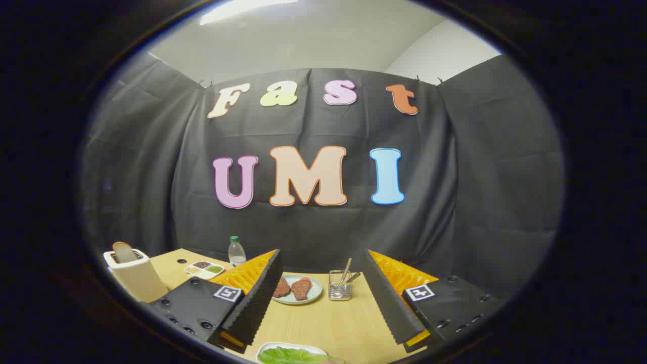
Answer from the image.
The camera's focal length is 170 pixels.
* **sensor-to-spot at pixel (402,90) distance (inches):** 30.9
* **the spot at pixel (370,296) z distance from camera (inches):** 17.4
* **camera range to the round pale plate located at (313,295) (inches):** 17.8
